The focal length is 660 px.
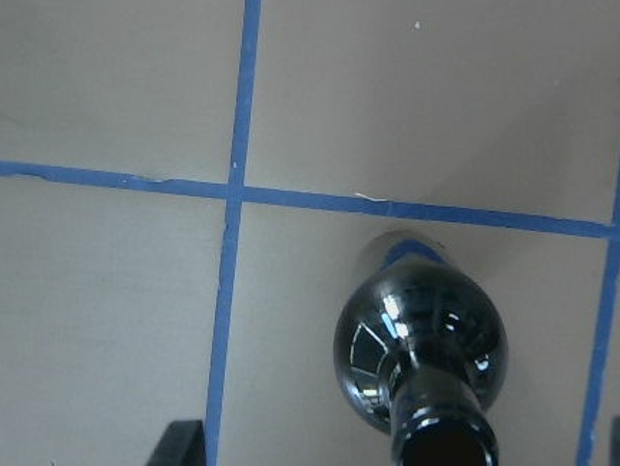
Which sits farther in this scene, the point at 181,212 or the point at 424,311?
the point at 181,212

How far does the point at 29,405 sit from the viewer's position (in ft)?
1.498

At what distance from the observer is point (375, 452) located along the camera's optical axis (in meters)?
0.438

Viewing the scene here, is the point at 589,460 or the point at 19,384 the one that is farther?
the point at 19,384

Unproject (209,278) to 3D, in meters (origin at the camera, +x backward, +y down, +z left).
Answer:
(-0.433, 0.029, 0.064)

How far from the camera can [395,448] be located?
184 mm

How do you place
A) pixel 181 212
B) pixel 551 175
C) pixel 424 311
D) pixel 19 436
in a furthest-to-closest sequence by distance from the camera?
1. pixel 19 436
2. pixel 181 212
3. pixel 551 175
4. pixel 424 311

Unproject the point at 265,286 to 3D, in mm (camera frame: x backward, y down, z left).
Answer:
(-431, 34, 28)

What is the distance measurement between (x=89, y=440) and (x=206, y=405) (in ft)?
0.271

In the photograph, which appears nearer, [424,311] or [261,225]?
[424,311]

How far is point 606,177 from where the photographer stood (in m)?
0.400

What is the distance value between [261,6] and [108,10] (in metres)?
0.097

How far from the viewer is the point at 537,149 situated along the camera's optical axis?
40.2 cm

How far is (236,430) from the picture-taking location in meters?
0.445

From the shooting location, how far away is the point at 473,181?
16.09 inches

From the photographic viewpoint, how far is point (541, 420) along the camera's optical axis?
425mm

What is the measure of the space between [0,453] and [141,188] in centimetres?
20.3

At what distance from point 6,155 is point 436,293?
308mm

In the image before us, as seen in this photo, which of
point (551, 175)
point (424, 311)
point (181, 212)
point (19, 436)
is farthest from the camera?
point (19, 436)

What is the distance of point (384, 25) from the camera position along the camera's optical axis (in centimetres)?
40.1

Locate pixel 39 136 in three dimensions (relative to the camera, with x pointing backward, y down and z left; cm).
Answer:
(-43.2, -6.2, 17.2)

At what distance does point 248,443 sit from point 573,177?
0.270m

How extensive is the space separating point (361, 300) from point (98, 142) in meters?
0.237
